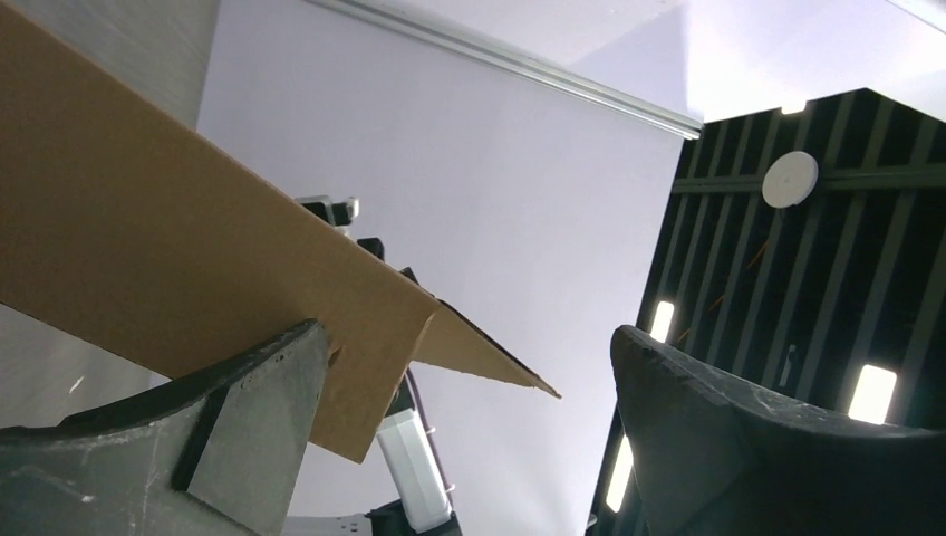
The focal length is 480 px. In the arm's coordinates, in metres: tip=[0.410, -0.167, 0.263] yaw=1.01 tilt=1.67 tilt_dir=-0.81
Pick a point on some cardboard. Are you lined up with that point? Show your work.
Cardboard: at (165, 257)
Where the gripper would land if it went straight down: (419, 323)
Error right in the picture: about -0.004 m
Error up in the picture: about -0.012 m (measured in the arm's xy plane; from this camera angle, the point appears above the landing spot)
Picture right, in the arm's axes = (cos(yaw), sin(yaw)) = (cos(1.01), sin(1.01)) = (0.532, 0.847)
Picture up, in the arm's axes = (-sin(yaw), cos(yaw)) = (-0.847, 0.532)
Move = error right * picture right + error up * picture up = -0.004 * (0.532, 0.847) + (-0.012) * (-0.847, 0.532) = (0.008, -0.010) m
Target = tip + move = (0.410, -0.167) + (0.008, -0.010) = (0.418, -0.177) m
Length of the move = sqrt(0.008^2 + (-0.010)^2) = 0.013 m
Lined up (within 0.02 m)? 0.013 < 0.02, so yes
